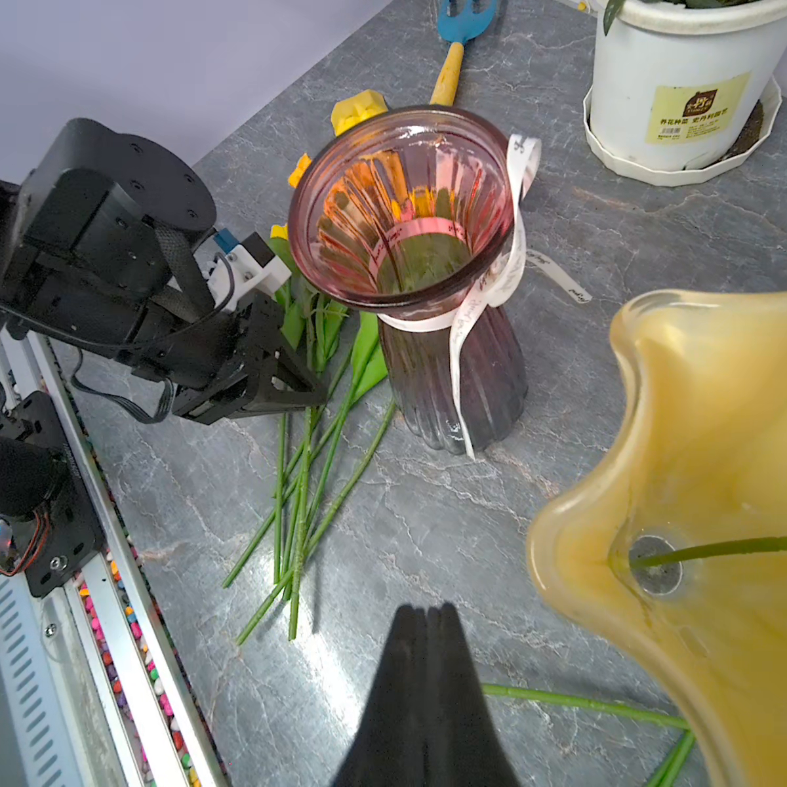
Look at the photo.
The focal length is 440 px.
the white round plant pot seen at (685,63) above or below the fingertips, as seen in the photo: above
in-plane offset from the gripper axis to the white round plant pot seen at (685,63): 0.19 m to the right, 0.14 m up
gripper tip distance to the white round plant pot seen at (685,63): 0.39 m
